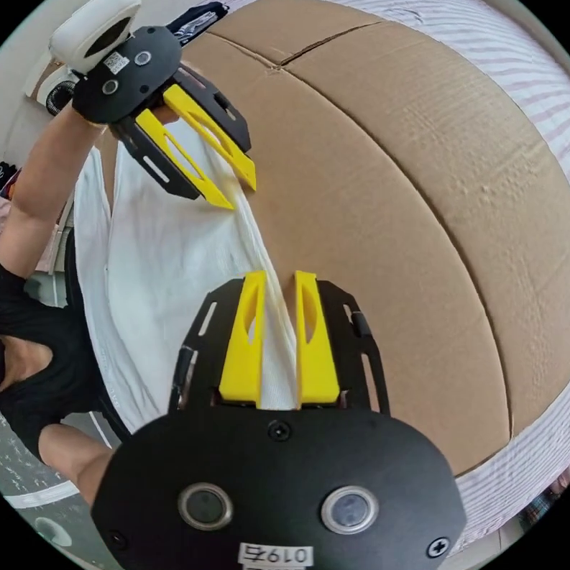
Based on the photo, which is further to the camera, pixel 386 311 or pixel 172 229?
pixel 172 229

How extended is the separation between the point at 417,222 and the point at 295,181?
24.1cm

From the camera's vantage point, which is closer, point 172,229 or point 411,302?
point 411,302

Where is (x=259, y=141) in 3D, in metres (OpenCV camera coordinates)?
(-0.055, -0.319, 0.384)

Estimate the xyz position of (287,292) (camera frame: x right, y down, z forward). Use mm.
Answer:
(7, 18, 462)

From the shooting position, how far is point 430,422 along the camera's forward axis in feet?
0.976

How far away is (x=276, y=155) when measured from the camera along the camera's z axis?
0.375m

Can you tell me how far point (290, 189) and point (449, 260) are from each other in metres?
0.325

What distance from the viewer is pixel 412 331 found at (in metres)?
0.313

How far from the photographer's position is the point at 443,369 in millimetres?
297

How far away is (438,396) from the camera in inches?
11.72

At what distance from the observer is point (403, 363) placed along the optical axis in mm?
314

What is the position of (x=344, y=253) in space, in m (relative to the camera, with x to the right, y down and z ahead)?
(0.104, -0.055, 0.342)

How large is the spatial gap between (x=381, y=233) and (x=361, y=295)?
0.114 m

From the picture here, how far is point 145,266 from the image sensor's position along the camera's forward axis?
2.045 feet

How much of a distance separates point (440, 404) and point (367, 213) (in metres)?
0.402

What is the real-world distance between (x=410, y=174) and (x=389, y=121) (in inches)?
5.65

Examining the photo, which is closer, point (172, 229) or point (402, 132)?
point (402, 132)

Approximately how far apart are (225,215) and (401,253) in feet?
1.444

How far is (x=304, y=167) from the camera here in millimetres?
360

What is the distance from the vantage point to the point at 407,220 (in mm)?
315
